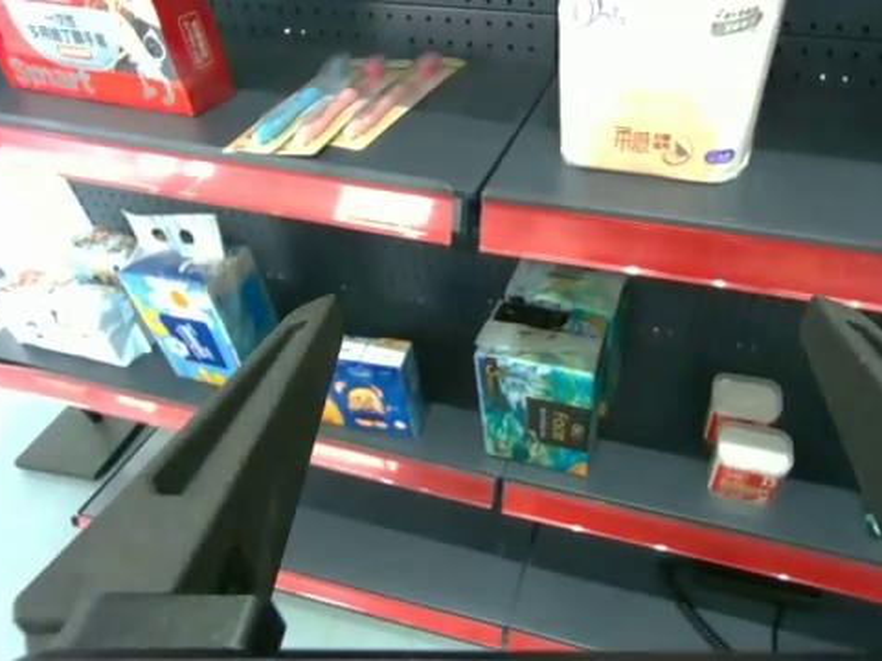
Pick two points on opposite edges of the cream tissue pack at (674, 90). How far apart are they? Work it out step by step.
Real size ≈ 15.1 cm
Edge pixels: (561, 90), (761, 90)
Size in the image = 761 − 561 = 200 px
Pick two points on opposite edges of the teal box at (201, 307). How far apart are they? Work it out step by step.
Real size ≈ 15.9 cm
Edge pixels: (155, 335), (258, 273)
Size in the image = √((258 − 155)² + (335 − 273)²) = 120 px
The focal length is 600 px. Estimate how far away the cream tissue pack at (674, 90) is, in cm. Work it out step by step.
Depth = focal length × real size ÷ size in the image = 600 × 15.1 ÷ 200 = 45.3 cm
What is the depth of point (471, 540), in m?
1.04
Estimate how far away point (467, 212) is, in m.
0.49
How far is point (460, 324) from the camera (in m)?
0.90
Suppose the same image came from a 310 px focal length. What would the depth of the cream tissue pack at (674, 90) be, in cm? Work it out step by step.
Depth = focal length × real size ÷ size in the image = 310 × 15.1 ÷ 200 = 23.4 cm
